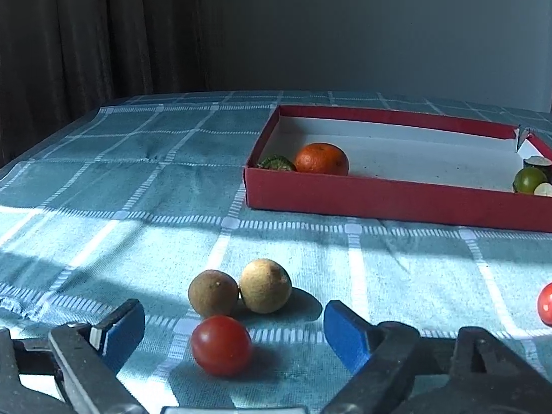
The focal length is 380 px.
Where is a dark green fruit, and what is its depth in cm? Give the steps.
Pixel: (276, 162)
Endpoints: (261, 161), (293, 164)
Apparent size = sqrt((293 - 261)**2 + (164 - 161)**2) = 32 px
Physical size ~ 2.5 cm
Depth = focal length * physical size / apparent size = 380 * 2.5 / 32 = 29.7 cm
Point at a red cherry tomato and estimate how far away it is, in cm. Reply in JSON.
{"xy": [221, 346], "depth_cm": 15.0}
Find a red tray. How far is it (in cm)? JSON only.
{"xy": [417, 202], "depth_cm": 25.0}
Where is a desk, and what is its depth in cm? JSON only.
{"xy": [94, 217], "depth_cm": 29.4}
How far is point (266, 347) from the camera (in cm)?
17.1
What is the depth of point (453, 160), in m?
0.352
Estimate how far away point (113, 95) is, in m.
0.934
